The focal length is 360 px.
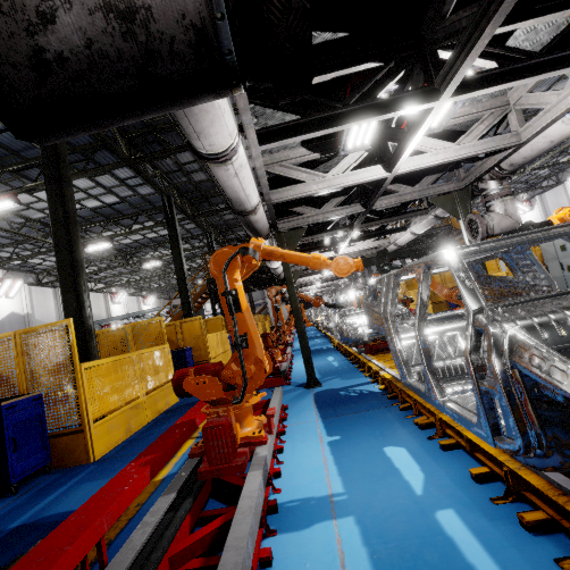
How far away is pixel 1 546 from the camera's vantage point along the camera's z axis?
3321mm

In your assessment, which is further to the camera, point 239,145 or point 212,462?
point 239,145

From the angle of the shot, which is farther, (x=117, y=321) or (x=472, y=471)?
(x=117, y=321)

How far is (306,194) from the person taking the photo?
19.1 ft

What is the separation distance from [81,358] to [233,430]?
18.1 ft

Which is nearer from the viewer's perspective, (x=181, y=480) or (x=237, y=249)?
(x=181, y=480)

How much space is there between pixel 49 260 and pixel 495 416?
1178 inches

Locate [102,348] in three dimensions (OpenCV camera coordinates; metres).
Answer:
(-5.01, 1.72, 9.62)

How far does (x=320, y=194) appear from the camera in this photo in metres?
7.96

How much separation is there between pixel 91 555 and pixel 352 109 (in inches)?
188

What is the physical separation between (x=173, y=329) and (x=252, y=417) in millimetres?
10426

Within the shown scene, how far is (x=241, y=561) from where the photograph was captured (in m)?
1.90

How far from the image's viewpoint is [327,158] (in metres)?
6.63

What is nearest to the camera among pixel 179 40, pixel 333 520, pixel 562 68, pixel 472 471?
pixel 179 40

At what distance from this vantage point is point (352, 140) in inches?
209

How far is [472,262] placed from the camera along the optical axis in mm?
5589

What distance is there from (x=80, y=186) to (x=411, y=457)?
1712 cm

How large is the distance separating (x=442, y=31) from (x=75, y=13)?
3844 millimetres

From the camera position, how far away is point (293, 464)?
13.0 feet

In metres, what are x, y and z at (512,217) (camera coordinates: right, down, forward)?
(4.23, -1.27, 7.13)

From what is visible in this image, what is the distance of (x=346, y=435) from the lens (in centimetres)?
456

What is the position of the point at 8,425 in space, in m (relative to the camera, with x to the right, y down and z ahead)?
(-3.79, 1.91, 4.73)

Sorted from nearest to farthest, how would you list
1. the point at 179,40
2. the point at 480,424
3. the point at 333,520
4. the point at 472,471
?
the point at 179,40 → the point at 480,424 → the point at 333,520 → the point at 472,471
